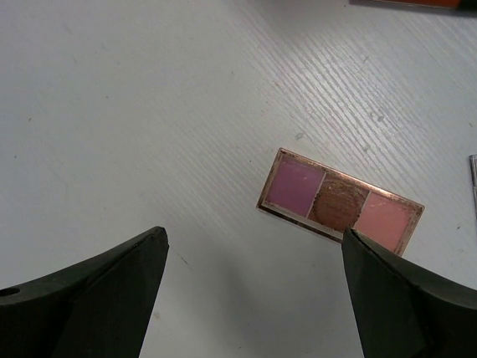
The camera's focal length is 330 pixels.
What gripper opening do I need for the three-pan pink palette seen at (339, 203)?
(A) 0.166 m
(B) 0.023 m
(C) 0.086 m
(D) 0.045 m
D
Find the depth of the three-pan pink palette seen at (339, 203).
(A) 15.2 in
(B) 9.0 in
B
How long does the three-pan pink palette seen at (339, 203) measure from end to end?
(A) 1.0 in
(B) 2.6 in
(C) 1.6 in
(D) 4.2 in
D
